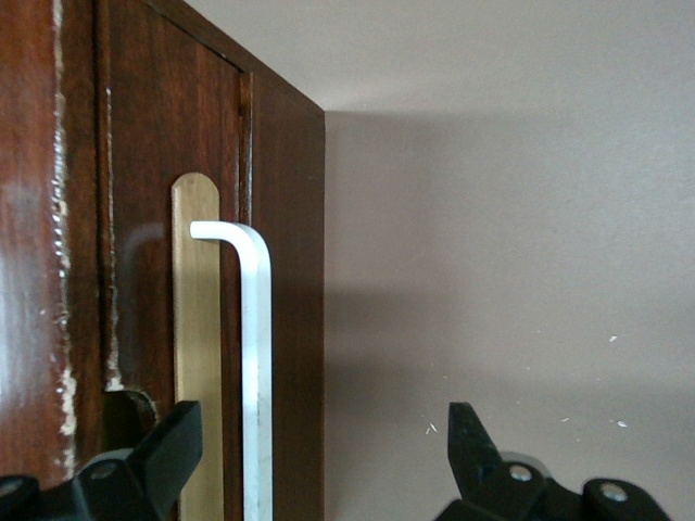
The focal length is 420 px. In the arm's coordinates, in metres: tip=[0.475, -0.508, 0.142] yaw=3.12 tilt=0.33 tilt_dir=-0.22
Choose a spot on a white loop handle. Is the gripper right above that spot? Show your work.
White loop handle: pixel (256, 358)
Spot straight below the gripper: (404, 344)
Offset right in the image ≈ -0.028 m
Offset up in the image ≈ 0.025 m, ignoring height (the point only appears below the landing spot because of the viewpoint)
Image right, in the arm's axes = (cos(yaw), sin(yaw)) = (cos(3.12), sin(3.12)) = (-1.000, 0.022)
Image up, in the arm's axes = (-sin(yaw), cos(yaw)) = (-0.022, -1.000)
Move = offset right × image right + offset up × image up = -0.028 × (-1.000, 0.022) + 0.025 × (-0.022, -1.000) = (0.027, -0.026) m
Goal = tip + move = (0.475, -0.508) + (0.027, -0.026) = (0.502, -0.534) m
Distance to move = √(0.027² + (-0.026)²) = 0.037 m
Lined up (within 0.02 m)? 0.037 ≥ 0.02, so no
